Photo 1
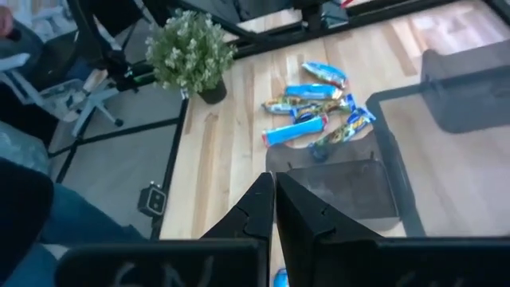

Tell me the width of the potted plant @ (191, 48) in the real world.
18.2 cm

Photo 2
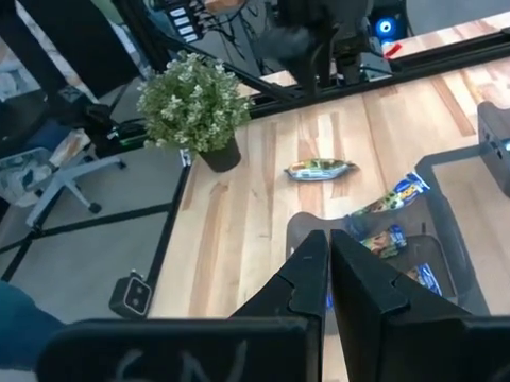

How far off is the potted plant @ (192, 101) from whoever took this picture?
53.9 cm

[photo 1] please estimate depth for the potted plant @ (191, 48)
49.9 cm

